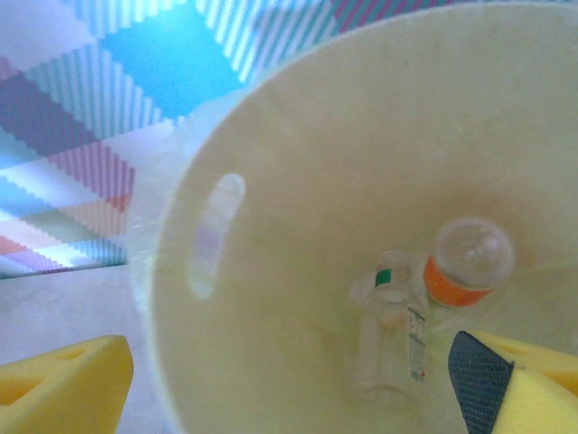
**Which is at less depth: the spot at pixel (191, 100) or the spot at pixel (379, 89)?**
It looks like the spot at pixel (379, 89) is nearer.

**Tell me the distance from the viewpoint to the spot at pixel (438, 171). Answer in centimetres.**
Its depth is about 27.4 cm.

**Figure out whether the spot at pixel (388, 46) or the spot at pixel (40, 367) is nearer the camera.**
The spot at pixel (40, 367).

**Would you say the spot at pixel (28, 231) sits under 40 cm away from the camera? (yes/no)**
no

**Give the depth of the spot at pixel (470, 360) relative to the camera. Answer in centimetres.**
It's 8.3 cm away.

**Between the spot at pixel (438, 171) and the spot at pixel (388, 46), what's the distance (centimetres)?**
Somewhere around 10.7 cm.

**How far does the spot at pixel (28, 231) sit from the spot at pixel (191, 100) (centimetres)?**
About 42.9 cm apart.

